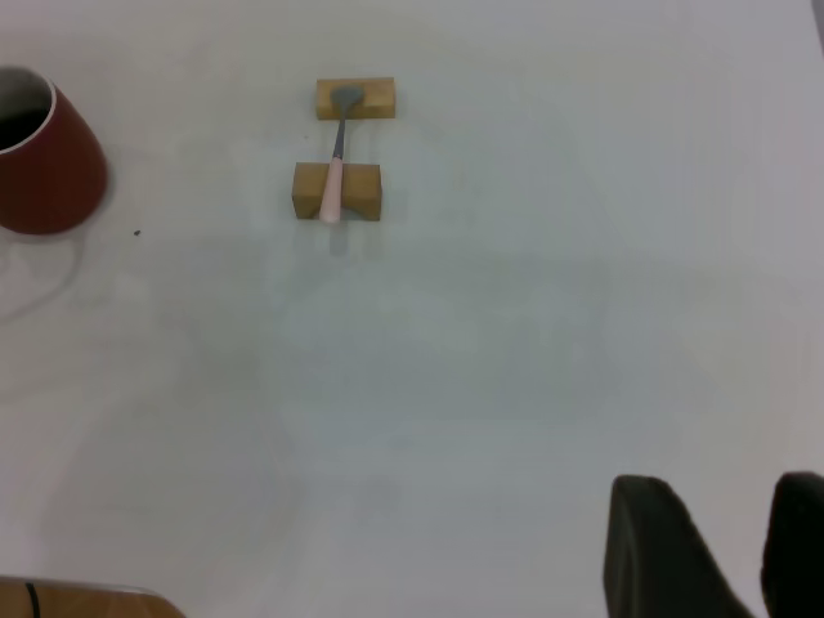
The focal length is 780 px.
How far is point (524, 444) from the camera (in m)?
0.486
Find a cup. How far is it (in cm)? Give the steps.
Position in the image: (45, 160)
Edges: (54, 85), (54, 233)
Size in the image = 233 − 85 = 148 px
Actual size ≈ 10.2 cm
Depth = focal length × actual size ÷ size in the image = 780 × 10.2 ÷ 148 = 53.8 cm
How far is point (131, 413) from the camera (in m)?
0.493
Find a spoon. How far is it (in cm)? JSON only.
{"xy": [336, 160], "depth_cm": 55.3}
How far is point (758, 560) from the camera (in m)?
0.454
